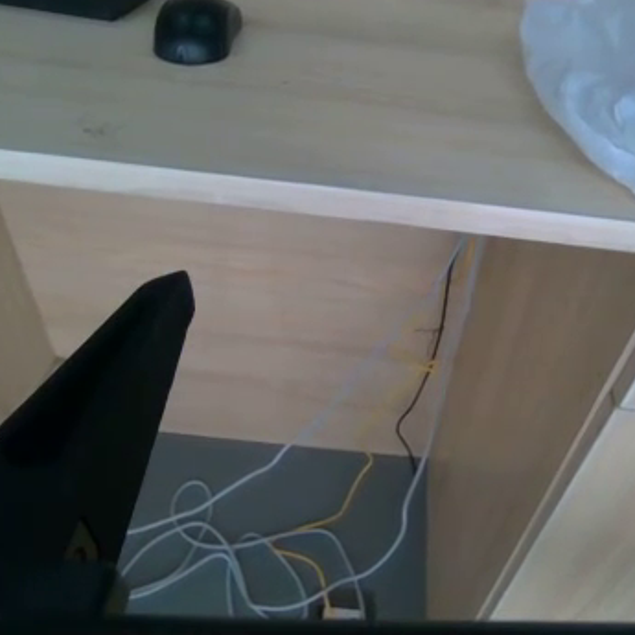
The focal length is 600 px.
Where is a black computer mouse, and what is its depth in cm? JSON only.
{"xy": [199, 19], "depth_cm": 44.7}
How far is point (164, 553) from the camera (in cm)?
119.9
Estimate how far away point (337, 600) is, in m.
1.172
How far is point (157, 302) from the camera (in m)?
0.113
